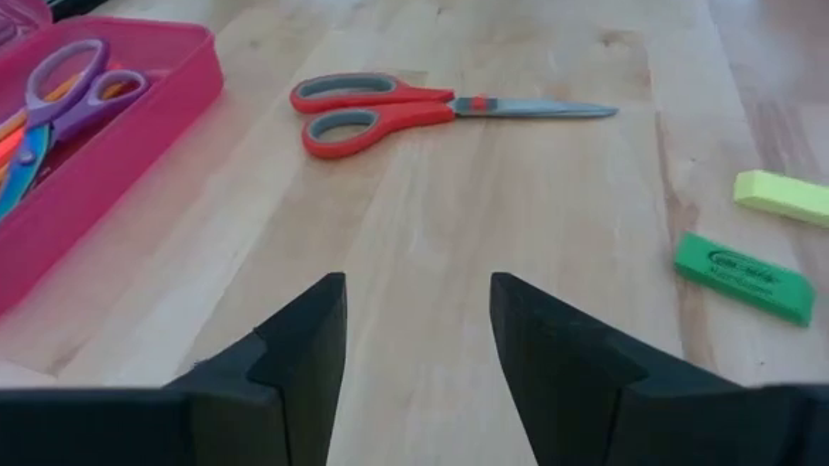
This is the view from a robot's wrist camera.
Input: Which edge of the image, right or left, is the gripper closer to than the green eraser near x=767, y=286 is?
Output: left
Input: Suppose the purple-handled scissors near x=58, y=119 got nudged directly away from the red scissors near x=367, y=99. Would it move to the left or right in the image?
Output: left
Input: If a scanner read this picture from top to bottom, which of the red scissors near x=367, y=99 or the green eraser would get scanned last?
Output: the green eraser
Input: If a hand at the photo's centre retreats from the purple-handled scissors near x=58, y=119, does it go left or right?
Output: right
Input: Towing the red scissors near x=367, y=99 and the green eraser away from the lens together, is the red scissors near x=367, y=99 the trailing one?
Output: no
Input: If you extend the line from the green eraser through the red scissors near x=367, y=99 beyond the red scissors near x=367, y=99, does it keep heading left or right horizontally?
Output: left
